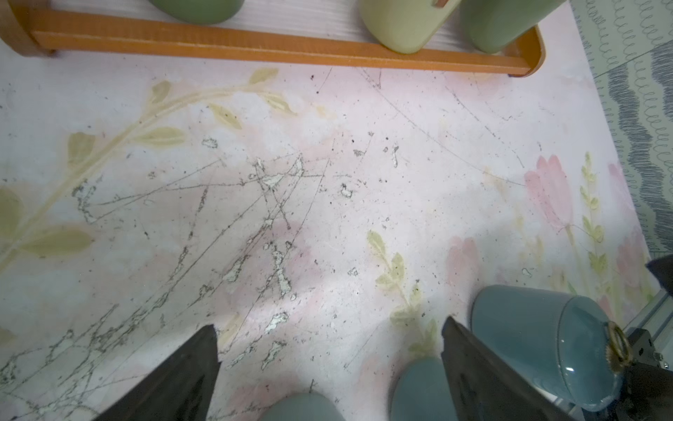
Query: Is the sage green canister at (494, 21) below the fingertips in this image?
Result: No.
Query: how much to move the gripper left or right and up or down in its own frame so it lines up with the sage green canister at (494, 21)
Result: Move the gripper 172 mm right and 137 mm up.
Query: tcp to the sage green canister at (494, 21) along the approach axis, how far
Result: Looks like 241 mm.
